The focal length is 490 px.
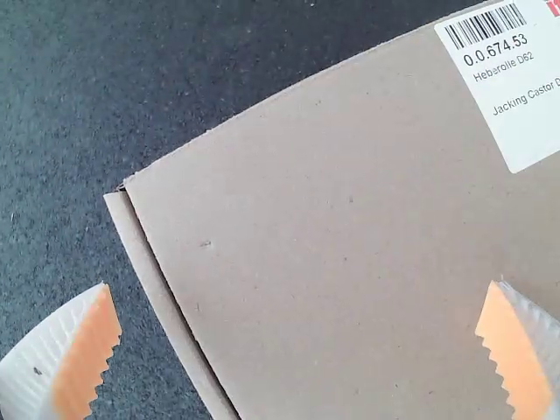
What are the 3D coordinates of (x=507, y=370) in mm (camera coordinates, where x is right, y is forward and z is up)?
(49, 101, -36)

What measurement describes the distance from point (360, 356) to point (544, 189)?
66 mm

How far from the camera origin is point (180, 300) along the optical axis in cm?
12.0

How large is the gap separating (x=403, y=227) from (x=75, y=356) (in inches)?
3.37

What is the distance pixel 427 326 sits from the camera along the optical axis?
117mm

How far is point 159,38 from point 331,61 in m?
0.088

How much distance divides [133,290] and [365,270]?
0.442ft

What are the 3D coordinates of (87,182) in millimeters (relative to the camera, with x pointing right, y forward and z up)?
(-106, 218, 18)

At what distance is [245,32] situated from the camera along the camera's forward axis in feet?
0.698

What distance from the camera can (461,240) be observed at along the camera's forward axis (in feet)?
0.383

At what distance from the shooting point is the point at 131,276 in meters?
0.212

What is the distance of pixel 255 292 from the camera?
11.9 cm

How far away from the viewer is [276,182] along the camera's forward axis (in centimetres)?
11.9

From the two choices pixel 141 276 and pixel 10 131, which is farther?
pixel 10 131

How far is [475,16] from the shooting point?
11.7 centimetres

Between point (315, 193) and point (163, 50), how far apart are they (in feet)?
0.475

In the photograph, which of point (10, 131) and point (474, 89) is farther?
point (10, 131)

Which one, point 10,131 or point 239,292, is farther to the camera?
point 10,131

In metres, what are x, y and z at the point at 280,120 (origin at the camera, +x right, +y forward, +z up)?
(-0.005, 0.119, 0.025)

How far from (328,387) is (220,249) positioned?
0.045m

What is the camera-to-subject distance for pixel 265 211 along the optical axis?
0.391 feet
